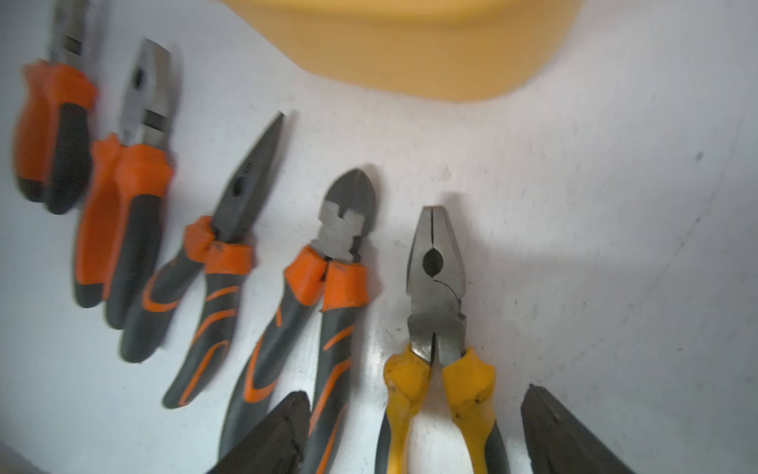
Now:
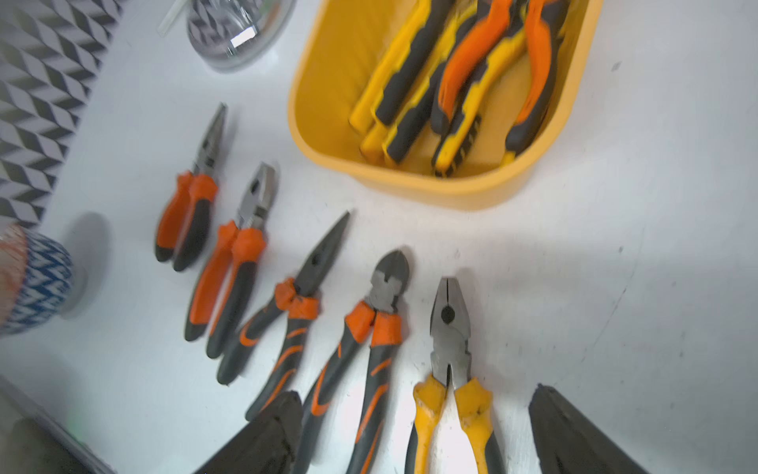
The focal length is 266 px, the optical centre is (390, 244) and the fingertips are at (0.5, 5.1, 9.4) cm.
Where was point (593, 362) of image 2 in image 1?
[640, 324]
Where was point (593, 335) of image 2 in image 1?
[643, 285]
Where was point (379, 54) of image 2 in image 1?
out of view
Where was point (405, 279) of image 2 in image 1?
[369, 213]
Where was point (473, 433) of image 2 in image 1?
[469, 427]
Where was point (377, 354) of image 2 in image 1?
[331, 321]
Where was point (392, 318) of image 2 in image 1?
[351, 269]
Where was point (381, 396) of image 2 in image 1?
[340, 378]
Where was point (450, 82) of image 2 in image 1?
out of view
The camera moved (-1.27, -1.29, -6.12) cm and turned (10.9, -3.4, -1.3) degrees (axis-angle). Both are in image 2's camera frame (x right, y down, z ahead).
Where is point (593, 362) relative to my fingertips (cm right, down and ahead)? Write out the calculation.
Match in image 1: (640, 324)
Lens distortion: small
Without the rotation = (640, 324) rotated by (-10.9, 3.4, 1.3) degrees = (693, 398)
Disparity in x = 693 − 593 = 100 px
Pixels from centre = 693 − 390 = 303 px
Depth = (focal length × move right − pixels from centre × move ahead) ÷ disparity = (266 × (-1.27) − 303 × (-6.12)) ÷ 100 = (-337.82 − (-1854.36)) ÷ 100 = 1516.54 ÷ 100 = 15.2 cm
Right of the camera ≈ 11.6 cm
Down from the camera ≈ 6.3 cm
Offset = (right, down, depth) − fingertips = (11.6, 6.3, 15.2) − (0.5, 5.1, 9.4) = (11.1, 1.2, 5.8) cm
Would closing now pinch that exact spot? no
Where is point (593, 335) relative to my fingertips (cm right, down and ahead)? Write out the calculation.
Match in image 1: (643, 285)
Lens distortion: small
Without the rotation = (643, 285) rotated by (-10.9, 3.4, 1.3) degrees = (688, 350)
Disparity in x = 688 − 593 = 95 px
Pixels from centre = 688 − 390 = 298 px
Depth = (focal length × move right − pixels from centre × move ahead) ÷ disparity = (266 × (-1.27) − 298 × (-6.12)) ÷ 95 = (-337.82 − (-1823.76)) ÷ 95 = 1485.94 ÷ 95 = 15.6 cm
Right of the camera ≈ 11.9 cm
Down from the camera ≈ 5.0 cm
Offset = (right, down, depth) − fingertips = (11.9, 5.0, 15.6) − (0.5, 5.1, 9.4) = (11.4, -0.1, 6.2) cm
Would closing now pinch that exact spot? no
